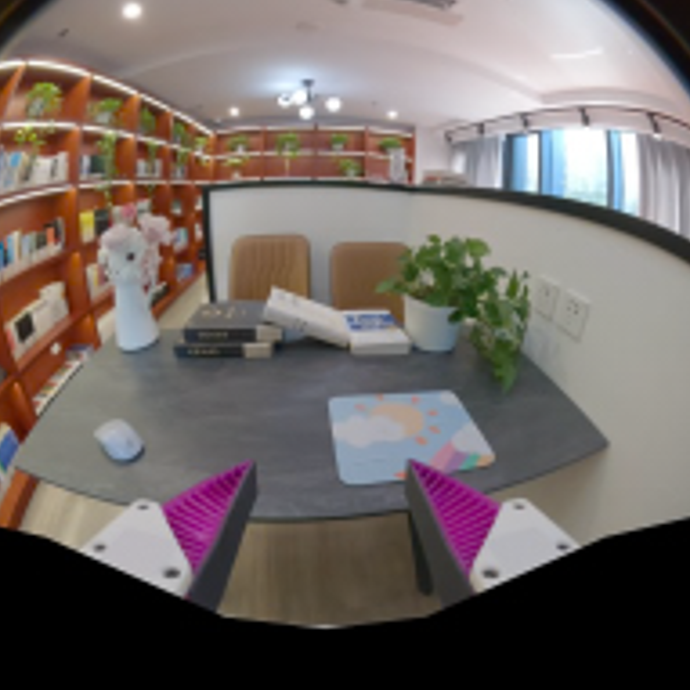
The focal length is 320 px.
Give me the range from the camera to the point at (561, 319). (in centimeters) 62.2
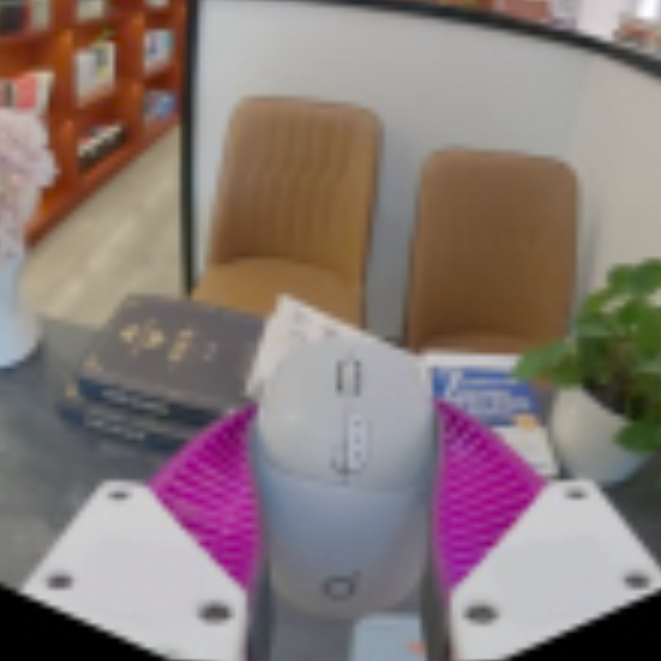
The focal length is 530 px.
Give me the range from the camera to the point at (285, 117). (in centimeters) 125.5
